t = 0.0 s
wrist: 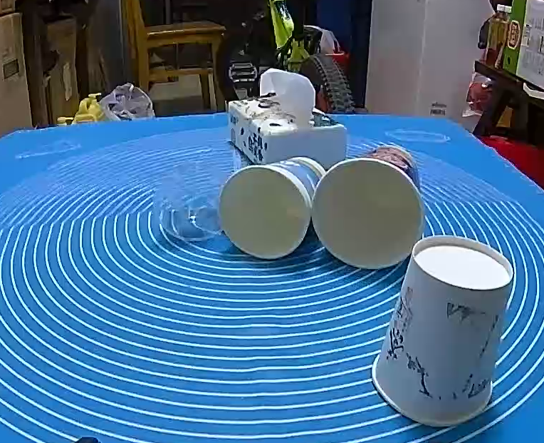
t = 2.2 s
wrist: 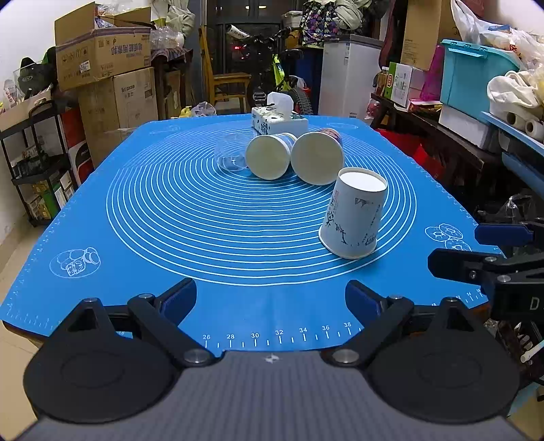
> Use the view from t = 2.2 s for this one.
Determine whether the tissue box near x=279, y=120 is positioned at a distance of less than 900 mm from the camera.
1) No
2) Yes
2) Yes
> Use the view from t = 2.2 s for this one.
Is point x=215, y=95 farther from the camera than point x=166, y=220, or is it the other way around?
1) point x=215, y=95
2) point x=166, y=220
1) point x=215, y=95
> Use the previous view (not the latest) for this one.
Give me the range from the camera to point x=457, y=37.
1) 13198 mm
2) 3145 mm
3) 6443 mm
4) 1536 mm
4) 1536 mm
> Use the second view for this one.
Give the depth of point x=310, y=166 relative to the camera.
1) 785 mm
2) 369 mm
2) 369 mm
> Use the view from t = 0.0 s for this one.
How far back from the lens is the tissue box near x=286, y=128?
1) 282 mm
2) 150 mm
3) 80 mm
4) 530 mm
4) 530 mm
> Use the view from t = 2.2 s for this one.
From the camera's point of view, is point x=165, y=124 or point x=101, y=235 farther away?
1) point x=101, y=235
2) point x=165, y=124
2) point x=165, y=124
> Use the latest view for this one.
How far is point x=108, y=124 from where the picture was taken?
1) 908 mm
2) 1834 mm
1) 908 mm
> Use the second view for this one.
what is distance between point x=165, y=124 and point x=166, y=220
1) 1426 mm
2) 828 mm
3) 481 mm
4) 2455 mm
3) 481 mm
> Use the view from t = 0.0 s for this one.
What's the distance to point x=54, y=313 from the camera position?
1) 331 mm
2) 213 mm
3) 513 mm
1) 331 mm
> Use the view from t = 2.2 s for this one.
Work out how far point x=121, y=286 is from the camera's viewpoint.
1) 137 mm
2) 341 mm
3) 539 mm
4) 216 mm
4) 216 mm
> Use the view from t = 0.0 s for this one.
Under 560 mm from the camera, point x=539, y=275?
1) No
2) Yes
2) Yes
